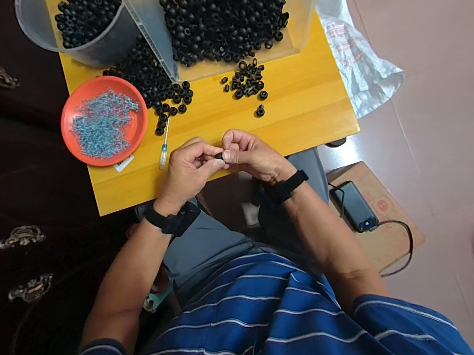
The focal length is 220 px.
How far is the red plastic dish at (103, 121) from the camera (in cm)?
49.0
